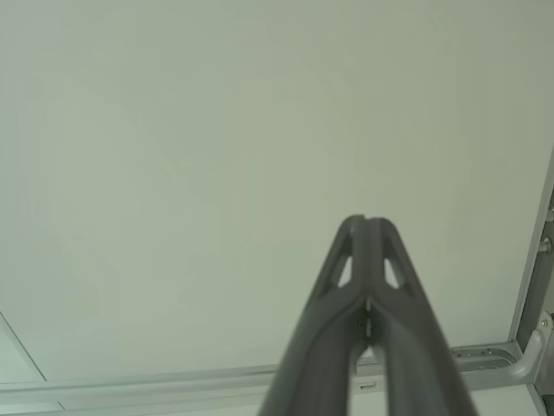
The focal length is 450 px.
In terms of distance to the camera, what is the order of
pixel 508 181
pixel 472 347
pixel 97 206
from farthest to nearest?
1. pixel 472 347
2. pixel 97 206
3. pixel 508 181

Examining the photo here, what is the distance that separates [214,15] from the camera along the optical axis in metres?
0.69

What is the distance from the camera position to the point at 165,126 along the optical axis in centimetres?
80.4

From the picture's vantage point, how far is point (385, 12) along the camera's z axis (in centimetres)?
66.5

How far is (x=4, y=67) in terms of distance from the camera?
0.77 metres

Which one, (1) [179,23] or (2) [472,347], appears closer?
(1) [179,23]

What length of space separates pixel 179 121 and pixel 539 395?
1.00 m

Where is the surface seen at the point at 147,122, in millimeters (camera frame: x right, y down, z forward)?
(-218, -146, 803)

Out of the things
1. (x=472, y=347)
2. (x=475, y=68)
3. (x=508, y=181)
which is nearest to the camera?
(x=475, y=68)

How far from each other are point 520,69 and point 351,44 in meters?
0.29

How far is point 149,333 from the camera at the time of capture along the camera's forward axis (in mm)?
1099

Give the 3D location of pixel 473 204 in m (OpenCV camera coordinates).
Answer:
(0.391, -0.005, 0.846)

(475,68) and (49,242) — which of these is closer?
(475,68)

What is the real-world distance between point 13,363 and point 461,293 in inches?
42.28

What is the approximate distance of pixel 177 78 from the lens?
2.480 ft

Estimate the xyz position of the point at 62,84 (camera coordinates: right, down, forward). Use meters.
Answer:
(-0.343, -0.201, 0.776)

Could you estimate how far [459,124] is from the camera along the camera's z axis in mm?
755

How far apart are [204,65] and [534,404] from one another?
3.141 ft

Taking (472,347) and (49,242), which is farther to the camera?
(472,347)

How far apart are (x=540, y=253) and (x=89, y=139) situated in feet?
3.25

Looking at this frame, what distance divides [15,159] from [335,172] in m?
0.56

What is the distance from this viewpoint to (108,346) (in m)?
1.13

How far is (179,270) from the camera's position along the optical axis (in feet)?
3.24
